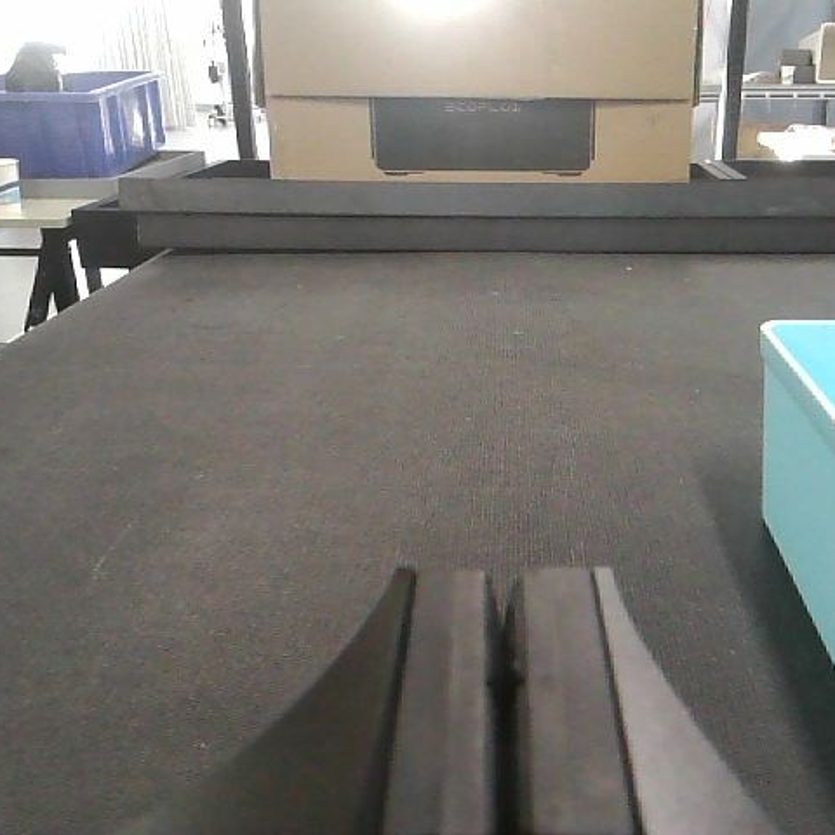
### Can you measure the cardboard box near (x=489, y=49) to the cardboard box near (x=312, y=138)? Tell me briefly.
~211 mm

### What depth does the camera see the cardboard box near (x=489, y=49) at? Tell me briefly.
Depth: 903 mm.

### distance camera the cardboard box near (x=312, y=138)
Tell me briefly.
Roughly 929 mm from the viewpoint.

